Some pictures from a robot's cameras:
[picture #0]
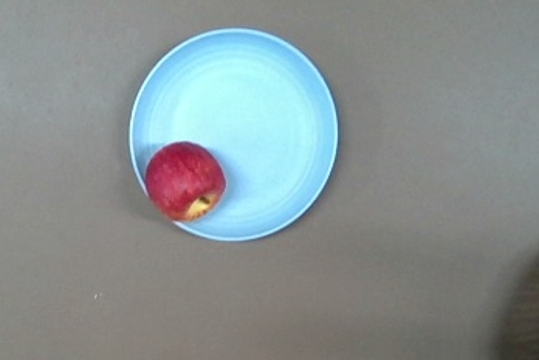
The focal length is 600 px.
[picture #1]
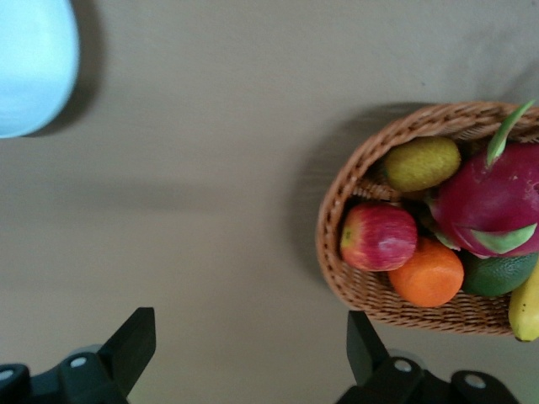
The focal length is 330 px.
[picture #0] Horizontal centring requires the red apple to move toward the right.
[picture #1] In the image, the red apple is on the right.
